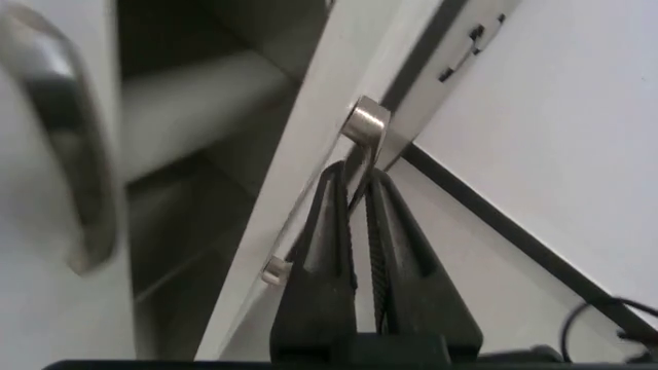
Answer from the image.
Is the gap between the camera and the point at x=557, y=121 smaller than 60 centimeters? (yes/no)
no
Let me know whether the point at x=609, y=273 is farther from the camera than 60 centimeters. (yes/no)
yes
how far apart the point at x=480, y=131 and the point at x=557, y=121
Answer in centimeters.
Around 18.4 centimeters, point to point.
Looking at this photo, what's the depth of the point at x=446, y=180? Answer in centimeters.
The camera is 106.4 centimeters from the point at x=446, y=180.
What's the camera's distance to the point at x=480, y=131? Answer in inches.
The depth is 37.5 inches.
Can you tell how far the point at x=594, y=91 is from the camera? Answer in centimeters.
Roughly 78.5 centimeters.
